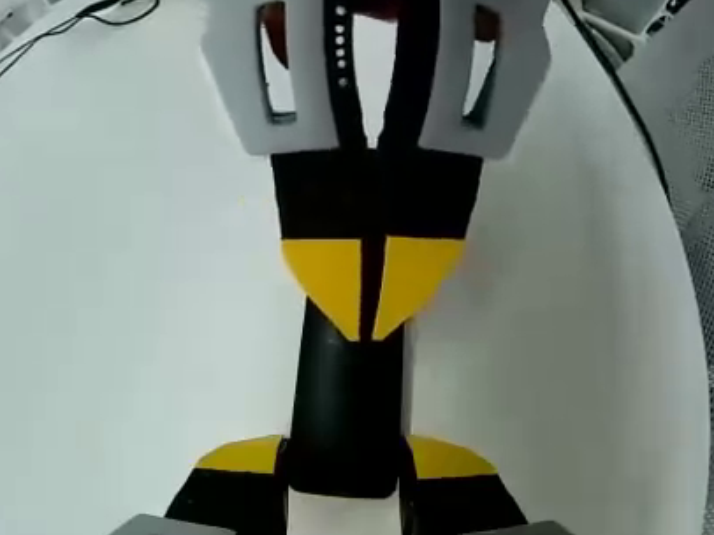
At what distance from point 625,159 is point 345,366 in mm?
221

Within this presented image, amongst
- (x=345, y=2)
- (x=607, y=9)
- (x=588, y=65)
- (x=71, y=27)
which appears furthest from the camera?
(x=607, y=9)

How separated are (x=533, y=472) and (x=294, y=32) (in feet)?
0.528

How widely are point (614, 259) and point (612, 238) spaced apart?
13 mm

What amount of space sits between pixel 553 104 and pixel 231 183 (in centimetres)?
21.9

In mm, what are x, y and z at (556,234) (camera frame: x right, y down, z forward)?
(101, -15, 168)

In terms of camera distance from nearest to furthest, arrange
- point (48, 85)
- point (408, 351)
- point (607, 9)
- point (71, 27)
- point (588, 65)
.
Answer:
point (408, 351) → point (588, 65) → point (48, 85) → point (71, 27) → point (607, 9)

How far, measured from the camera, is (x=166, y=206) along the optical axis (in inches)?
7.15

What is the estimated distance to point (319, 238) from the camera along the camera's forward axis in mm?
93

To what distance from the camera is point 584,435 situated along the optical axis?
0.123 m

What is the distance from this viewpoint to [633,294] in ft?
0.494

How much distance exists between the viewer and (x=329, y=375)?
129 millimetres

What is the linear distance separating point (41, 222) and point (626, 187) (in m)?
0.381

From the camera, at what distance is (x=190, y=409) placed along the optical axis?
134mm

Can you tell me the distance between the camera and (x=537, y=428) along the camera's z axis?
0.416 feet

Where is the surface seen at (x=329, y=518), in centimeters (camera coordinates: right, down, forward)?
(-0.9, 9.3, 11.5)

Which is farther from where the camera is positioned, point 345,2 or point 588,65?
point 588,65

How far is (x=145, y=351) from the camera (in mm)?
145

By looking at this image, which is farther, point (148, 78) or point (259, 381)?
point (148, 78)

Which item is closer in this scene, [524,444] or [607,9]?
[524,444]

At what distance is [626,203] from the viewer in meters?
0.177

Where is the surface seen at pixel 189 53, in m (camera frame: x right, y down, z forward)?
(-0.150, -0.189, 0.267)

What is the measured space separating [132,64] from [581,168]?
386mm
